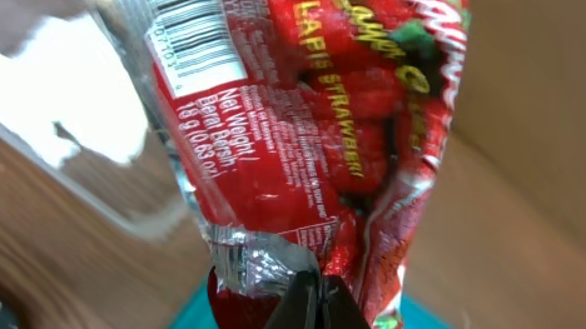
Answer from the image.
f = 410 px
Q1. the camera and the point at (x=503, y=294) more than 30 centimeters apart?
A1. yep

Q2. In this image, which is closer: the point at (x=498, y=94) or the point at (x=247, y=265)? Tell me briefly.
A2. I'd say the point at (x=247, y=265).

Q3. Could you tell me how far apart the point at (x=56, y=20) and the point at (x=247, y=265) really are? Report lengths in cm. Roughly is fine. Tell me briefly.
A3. Best guess: 40 centimeters.

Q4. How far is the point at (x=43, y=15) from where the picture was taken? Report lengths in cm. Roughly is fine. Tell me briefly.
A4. I'd say 42 centimeters.

